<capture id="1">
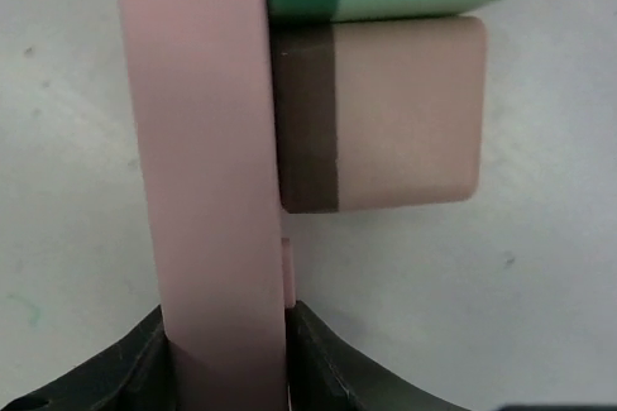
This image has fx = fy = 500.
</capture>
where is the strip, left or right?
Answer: left
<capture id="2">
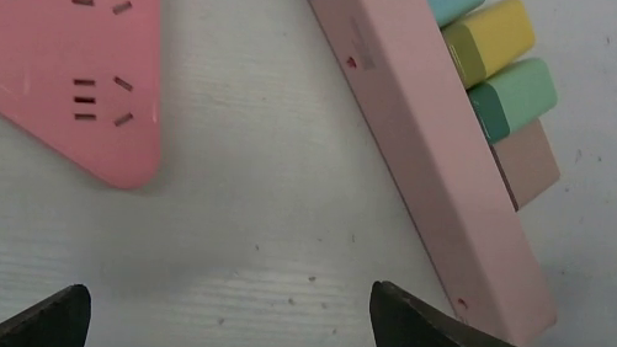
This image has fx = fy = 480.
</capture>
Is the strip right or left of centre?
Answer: right
